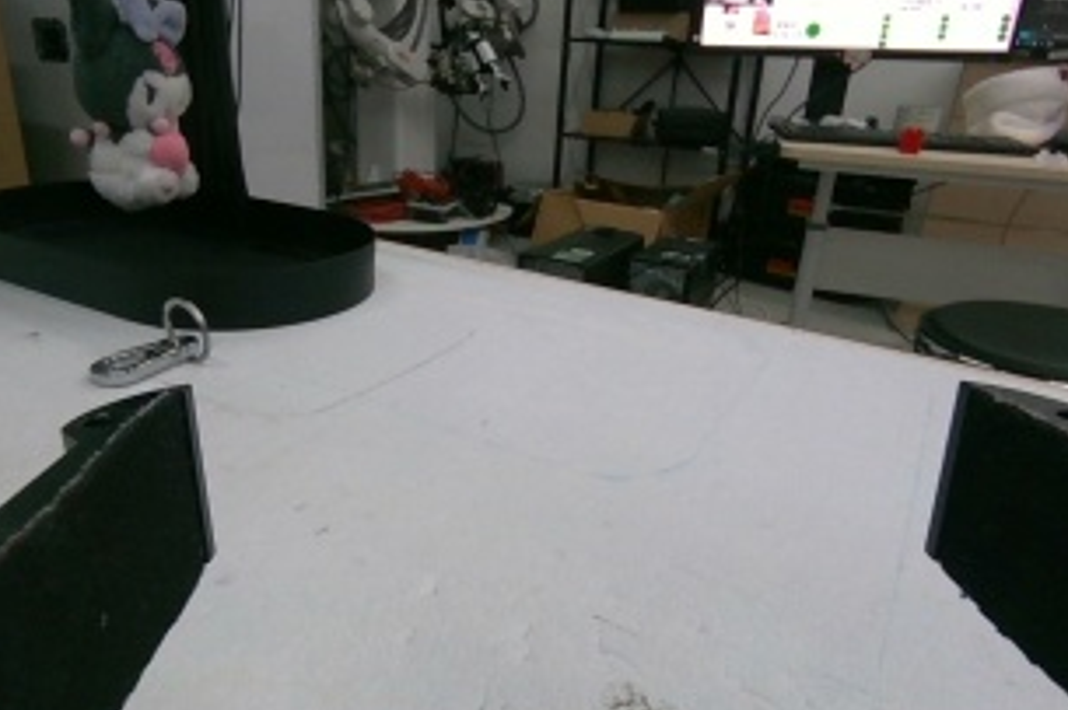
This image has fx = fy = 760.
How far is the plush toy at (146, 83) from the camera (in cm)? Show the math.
Physical span ≈ 6.7 cm
Endpoints: (74, 89), (186, 81)
Span in pixels = √((186 - 74)² + (89 - 81)²) = 112 px
Distance = focal length · physical span / span in pixels = 760 · 6.7 / 112 = 45.5 cm
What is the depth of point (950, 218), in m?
2.111
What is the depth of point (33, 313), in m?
0.386
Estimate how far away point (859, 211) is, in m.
2.424
